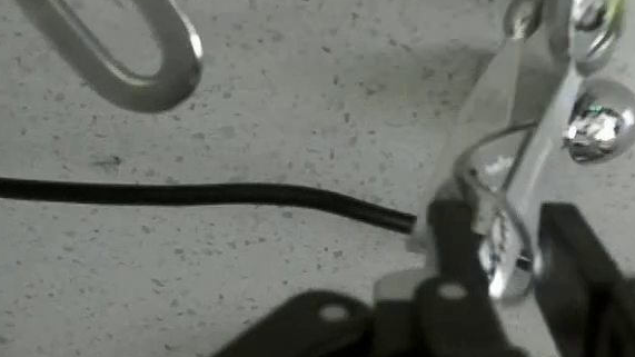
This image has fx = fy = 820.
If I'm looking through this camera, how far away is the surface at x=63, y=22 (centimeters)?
15.9 cm

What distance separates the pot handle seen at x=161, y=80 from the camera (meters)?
0.160 m

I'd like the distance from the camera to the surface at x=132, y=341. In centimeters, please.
35.5 cm

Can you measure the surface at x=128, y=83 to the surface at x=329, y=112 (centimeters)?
13.5 cm

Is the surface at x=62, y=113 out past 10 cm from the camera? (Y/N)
Y

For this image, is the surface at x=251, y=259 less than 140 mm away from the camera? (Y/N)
N

